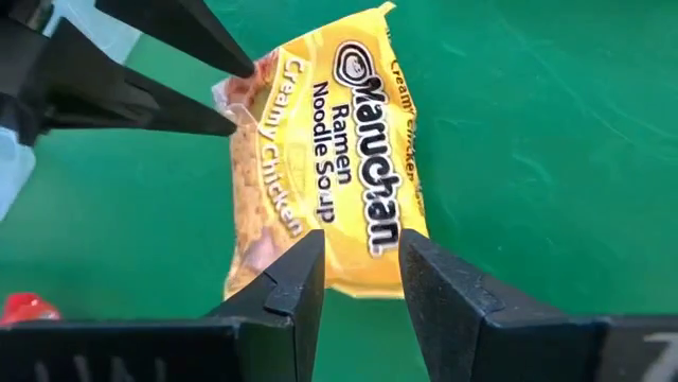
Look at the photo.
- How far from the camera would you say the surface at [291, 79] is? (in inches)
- That's 6.7 inches.
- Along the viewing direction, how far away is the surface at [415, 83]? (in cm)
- It's 18.4 centimetres away.
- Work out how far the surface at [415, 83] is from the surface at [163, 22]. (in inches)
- Straight line: 5.0 inches.
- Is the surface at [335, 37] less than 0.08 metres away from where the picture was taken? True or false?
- False
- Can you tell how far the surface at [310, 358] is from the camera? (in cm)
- The surface at [310, 358] sits about 7.8 centimetres away.
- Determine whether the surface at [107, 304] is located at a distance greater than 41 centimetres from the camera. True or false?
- False
